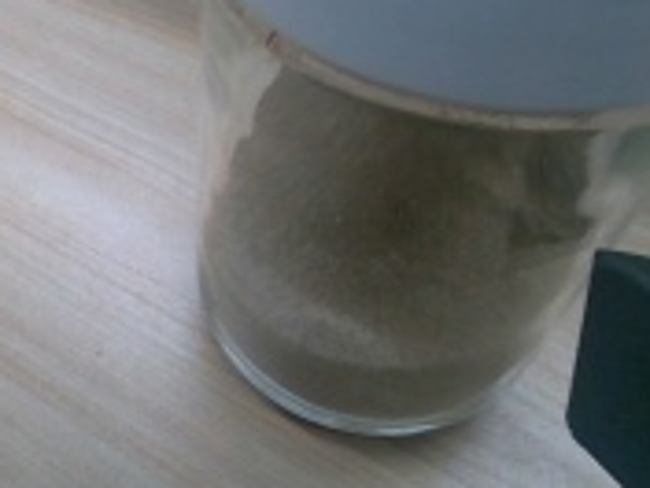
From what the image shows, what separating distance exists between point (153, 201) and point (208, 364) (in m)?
0.044

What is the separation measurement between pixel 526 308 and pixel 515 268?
0.012m

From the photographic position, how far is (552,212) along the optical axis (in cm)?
10.1

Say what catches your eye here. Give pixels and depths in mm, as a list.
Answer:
- jar [415,245]: 116 mm

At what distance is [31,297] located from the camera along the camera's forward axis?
6.33 inches

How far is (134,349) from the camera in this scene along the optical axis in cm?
15.8

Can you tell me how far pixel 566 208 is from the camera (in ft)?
0.326

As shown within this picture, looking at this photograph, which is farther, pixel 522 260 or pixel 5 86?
pixel 5 86

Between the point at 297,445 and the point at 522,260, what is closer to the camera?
the point at 522,260

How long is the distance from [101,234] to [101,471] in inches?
2.14

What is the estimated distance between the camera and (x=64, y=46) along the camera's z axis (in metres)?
0.209

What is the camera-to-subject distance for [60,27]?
21.4cm

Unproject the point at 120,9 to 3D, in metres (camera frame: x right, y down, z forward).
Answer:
(-0.058, -0.067, 0.221)

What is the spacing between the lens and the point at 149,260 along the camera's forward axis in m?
0.171

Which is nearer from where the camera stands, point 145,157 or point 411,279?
point 411,279

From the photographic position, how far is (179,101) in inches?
7.98

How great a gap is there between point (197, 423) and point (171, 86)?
0.310 feet

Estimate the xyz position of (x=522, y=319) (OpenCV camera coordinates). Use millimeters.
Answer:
(29, 12, 134)
